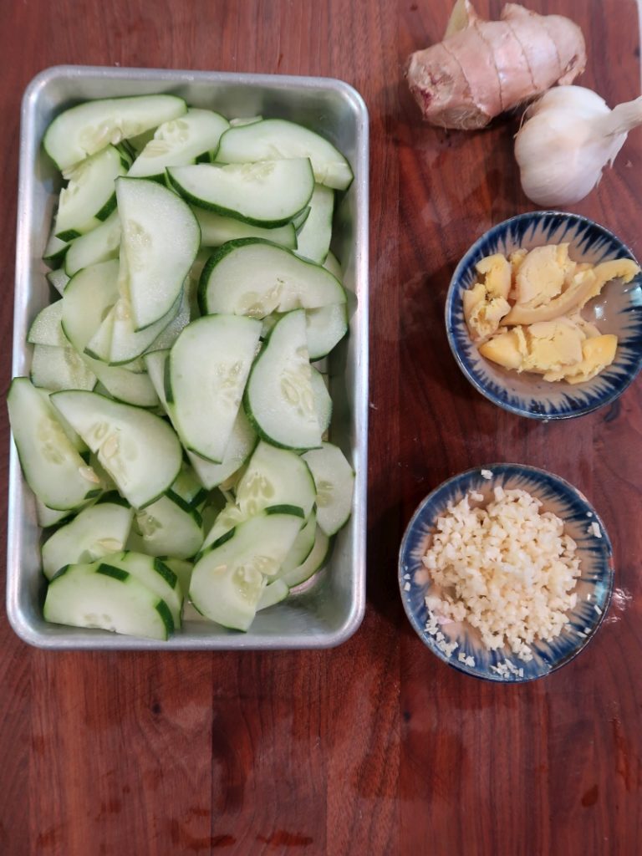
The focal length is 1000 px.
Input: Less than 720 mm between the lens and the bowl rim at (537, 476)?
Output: Yes
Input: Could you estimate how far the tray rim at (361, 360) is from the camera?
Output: 42.7 cm
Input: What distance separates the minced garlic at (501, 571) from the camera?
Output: 42.6 cm
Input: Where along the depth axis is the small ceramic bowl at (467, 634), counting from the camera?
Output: 44.3 cm
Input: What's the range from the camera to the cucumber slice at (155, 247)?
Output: 39.4 cm
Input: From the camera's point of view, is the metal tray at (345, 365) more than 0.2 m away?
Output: Yes
